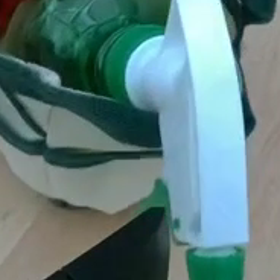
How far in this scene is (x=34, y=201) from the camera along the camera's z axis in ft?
0.922

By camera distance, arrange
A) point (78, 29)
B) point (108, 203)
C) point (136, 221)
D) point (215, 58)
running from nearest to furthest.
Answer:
point (136, 221) < point (215, 58) < point (78, 29) < point (108, 203)

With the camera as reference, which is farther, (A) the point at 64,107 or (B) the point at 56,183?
(B) the point at 56,183

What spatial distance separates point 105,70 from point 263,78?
7.90 inches

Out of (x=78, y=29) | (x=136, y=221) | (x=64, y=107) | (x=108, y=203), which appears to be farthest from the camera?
(x=108, y=203)

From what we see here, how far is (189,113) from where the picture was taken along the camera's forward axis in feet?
0.407

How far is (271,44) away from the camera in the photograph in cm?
35.6

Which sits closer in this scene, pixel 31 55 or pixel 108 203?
pixel 31 55

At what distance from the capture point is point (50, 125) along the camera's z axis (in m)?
0.173

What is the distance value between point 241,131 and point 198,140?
1.1 cm

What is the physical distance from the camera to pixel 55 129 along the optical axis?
17.3 cm

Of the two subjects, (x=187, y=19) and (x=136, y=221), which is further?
(x=187, y=19)

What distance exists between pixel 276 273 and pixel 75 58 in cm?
17.8

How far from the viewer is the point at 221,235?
11.1 centimetres

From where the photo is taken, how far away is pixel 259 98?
0.334 metres

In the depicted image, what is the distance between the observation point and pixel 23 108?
17.8cm

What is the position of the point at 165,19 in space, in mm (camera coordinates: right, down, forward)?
(10, -47, 191)

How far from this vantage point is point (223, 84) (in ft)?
0.409

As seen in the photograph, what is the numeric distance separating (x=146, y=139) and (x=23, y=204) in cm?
14.3

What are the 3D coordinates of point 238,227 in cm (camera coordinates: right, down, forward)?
(2.3, 2.0, 11.2)

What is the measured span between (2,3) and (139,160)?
0.125m

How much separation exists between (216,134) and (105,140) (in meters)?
0.058

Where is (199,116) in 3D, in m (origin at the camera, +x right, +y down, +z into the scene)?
(0.015, -0.006, 0.120)
